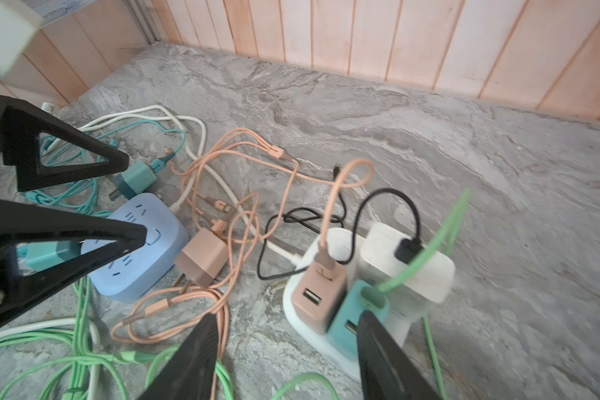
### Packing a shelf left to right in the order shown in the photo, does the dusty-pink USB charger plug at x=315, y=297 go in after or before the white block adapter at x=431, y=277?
before

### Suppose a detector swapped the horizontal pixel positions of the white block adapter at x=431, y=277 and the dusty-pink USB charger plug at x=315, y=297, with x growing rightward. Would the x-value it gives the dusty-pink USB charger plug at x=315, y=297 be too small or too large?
too large

